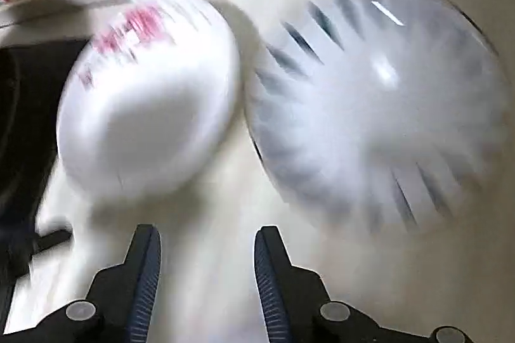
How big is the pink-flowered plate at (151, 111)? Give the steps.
Actual size ≈ 21.4 cm
Edges: (85, 195), (212, 5)
Size in the image = sqrt((212 - 85)^2 + (195 - 5)^2) = 229 px
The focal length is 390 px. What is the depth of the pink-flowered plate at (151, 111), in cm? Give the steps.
Distance = focal length * actual size / size in the image = 390 * 21.4 / 229 = 36.4 cm
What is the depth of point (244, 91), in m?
0.314
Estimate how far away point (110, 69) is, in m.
0.414
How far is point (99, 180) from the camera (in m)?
0.364
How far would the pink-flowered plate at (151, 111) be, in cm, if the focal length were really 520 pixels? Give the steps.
Distance = focal length * actual size / size in the image = 520 * 21.4 / 229 = 48.6 cm
